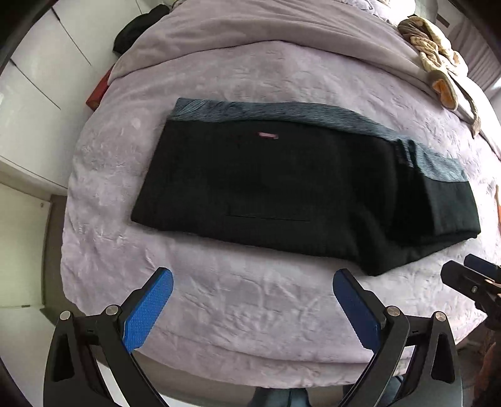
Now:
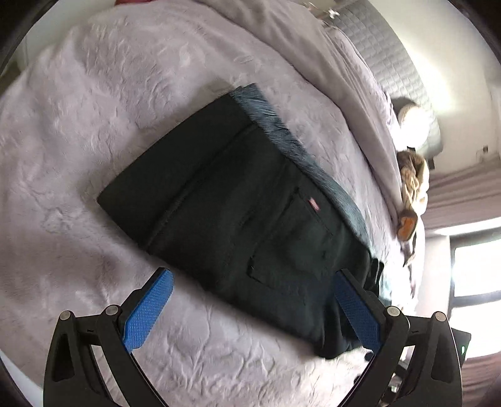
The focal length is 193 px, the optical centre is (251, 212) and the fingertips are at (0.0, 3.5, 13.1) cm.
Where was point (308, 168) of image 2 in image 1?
[243, 115]
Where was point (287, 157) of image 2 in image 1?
[220, 122]
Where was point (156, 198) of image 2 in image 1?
[150, 203]
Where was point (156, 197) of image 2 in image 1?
[150, 203]
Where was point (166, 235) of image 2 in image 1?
[162, 219]
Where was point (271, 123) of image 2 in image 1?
[203, 110]
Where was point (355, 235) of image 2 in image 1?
[346, 131]
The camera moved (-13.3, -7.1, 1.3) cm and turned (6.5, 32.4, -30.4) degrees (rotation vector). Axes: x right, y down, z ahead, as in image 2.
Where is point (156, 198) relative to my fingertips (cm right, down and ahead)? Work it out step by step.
Same point in image 1: (150, 203)
Lens distortion: noticeable, but triangulation still works here
Without the rotation = (150, 203) rotated by (-6.5, -32.4, 30.4) degrees = (-35, 101)
Shift in x = -35 − 156 = -191 px
Pixels from centre = -35 − 251 = -286 px
Depth = (focal length × move right − pixels from centre × move ahead) / shift = (193 × (-13.3) − (-286) × 1.3) / (-191) = (-2566.9 − (-371.8)) / (-191) = -2195.1 / (-191) = 11.5 cm
Right of the camera ≈ -6.2 cm
Down from the camera ≈ -0.9 cm
From the fingertips = (right, down, depth) − fingertips = (-6.2, -0.9, 11.5) − (0.0, 3.5, 13.1) = (-6.2, -4.4, -1.6) cm
Between the fingers? no
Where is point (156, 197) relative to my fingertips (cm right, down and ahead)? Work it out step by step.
Same point in image 1: (150, 203)
Lens distortion: noticeable, but triangulation still works here
Without the rotation = (150, 203) rotated by (-6.5, -32.4, 30.4) degrees = (-35, 101)
Shift in x = -35 − 156 = -191 px
Pixels from centre = -35 − 251 = -286 px
Depth = (focal length × move right − pixels from centre × move ahead) / shift = (193 × (-13.3) − (-286) × 1.3) / (-191) = (-2566.9 − (-371.8)) / (-191) = -2195.1 / (-191) = 11.5 cm
Right of the camera ≈ -6.2 cm
Down from the camera ≈ -1.0 cm
From the fingertips = (right, down, depth) − fingertips = (-6.2, -1.0, 11.5) − (0.0, 3.5, 13.1) = (-6.2, -4.5, -1.6) cm
Between the fingers? no
